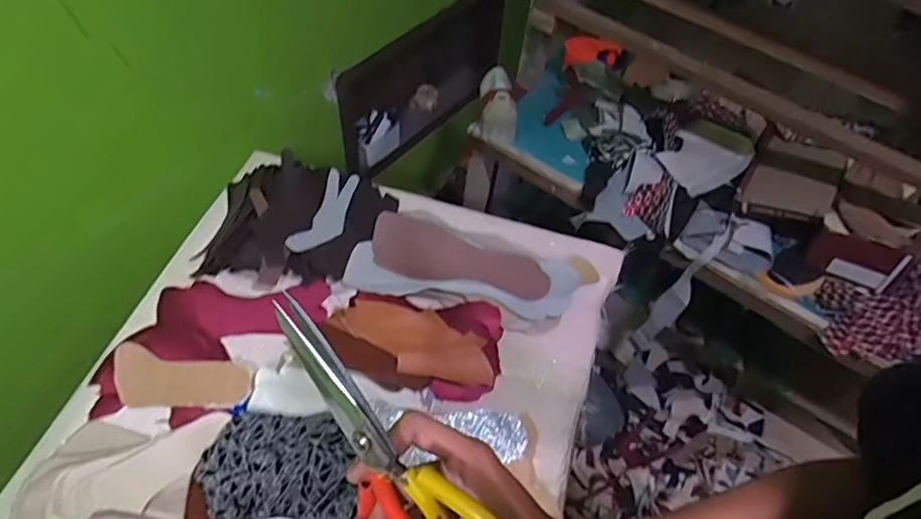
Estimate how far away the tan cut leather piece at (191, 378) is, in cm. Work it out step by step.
Edge pixels: (112, 366), (249, 392)
Actual size ≈ 17.2 cm
Size in the image = sqrt((249 - 112)^2 + (392 - 366)^2) = 139 px
Focal length ≈ 570 px
Distance = focal length * actual size / size in the image = 570 * 17.2 / 139 = 70.5 cm
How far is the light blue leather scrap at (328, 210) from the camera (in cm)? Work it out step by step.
Edge pixels: (353, 174), (303, 252)
Actual size ≈ 13.3 cm
Size in the image = sqrt((353 - 303)^2 + (252 - 174)^2) = 93 px
Distance = focal length * actual size / size in the image = 570 * 13.3 / 93 = 81.5 cm
